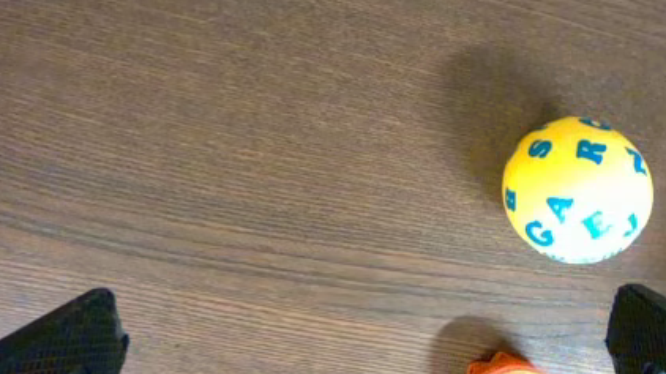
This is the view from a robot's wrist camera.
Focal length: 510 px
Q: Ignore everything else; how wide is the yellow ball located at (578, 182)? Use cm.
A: Roughly 6.2 cm
